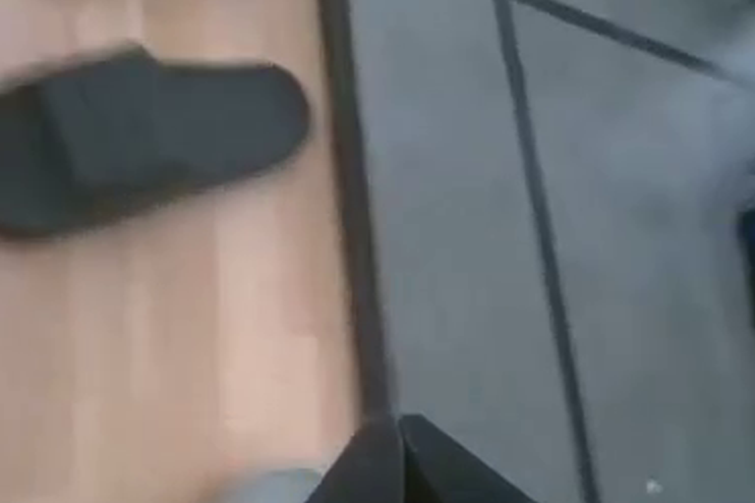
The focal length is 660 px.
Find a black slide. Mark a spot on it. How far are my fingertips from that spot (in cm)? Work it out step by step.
Where the fingertips would meet: at (383, 453), depth ≈ 10.9 cm
Black slide: at (121, 131), depth ≈ 38.2 cm
Ahead = object depth − fingertip depth = 38.2 − 10.9 = 27.3 cm
Right of the fingertips ≈ -12.6 cm
Down from the fingertips ≈ -14.0 cm
Distance = √(ahead² + right² + down²) = √(27.3² + (-12.6)² + (-14.0)²) = 33.2 cm
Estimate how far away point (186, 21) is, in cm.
48.0
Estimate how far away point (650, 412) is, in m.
2.20
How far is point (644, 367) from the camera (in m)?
2.23
